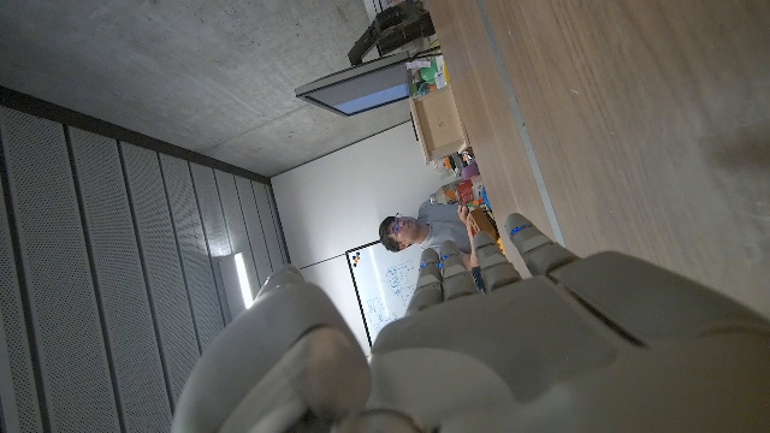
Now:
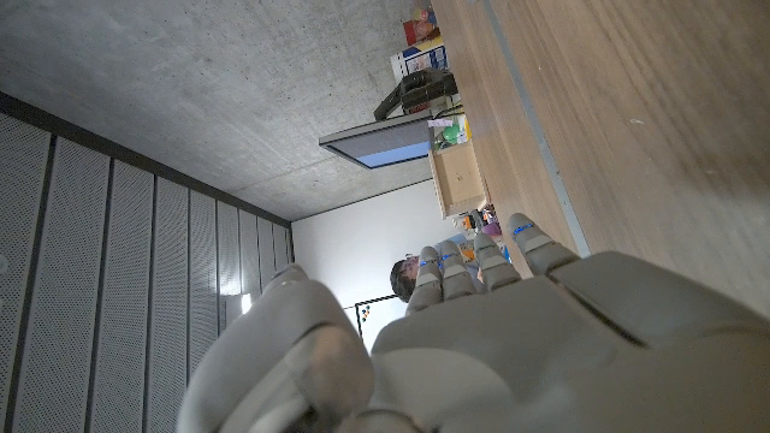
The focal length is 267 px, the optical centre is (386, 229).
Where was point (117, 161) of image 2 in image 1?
[71, 129]
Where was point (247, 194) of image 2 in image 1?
[220, 152]
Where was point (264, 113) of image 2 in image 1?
[226, 61]
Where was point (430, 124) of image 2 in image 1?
[407, 66]
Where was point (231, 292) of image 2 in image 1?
[222, 253]
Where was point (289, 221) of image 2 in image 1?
[268, 177]
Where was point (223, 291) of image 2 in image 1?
[213, 252]
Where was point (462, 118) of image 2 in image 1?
[439, 58]
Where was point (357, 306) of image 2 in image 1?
[347, 253]
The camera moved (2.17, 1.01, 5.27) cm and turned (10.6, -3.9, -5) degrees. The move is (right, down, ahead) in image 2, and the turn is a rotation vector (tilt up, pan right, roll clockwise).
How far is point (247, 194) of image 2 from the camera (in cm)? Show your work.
Same point in image 1: (220, 152)
Lens distortion: small
With the camera's turn undone = (220, 152) rotated by (-10.6, 3.9, 5) degrees = (255, 193)
Shift in x = 255 - 247 = 8 px, too small to triangulate
Depth by eye ≈ 204.1 cm
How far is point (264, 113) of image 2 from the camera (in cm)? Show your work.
Same point in image 1: (226, 61)
Lens distortion: small, but non-square pixels can throw off triangulation
Depth by eye ≈ 135.9 cm
